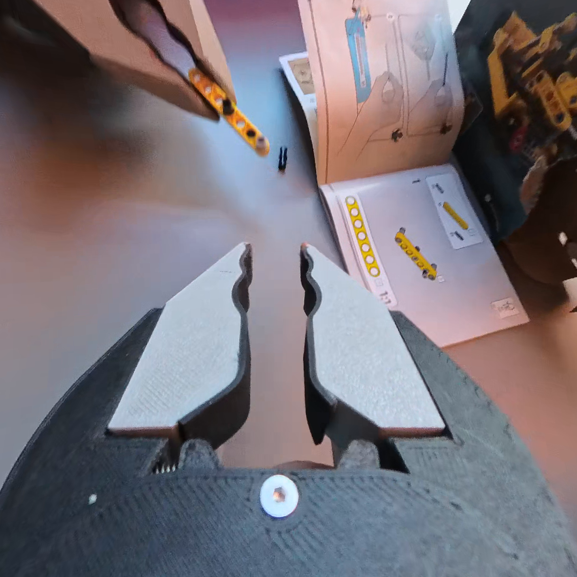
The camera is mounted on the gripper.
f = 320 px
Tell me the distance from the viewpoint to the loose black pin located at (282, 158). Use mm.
Somewhere near 212 mm.
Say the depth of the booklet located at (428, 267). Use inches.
It's about 8.0 in away.
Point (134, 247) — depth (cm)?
18.5 cm from the camera.
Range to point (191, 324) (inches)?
Close to 3.5 in.
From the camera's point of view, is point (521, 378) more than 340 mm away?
No
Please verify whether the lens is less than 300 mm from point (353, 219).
Yes
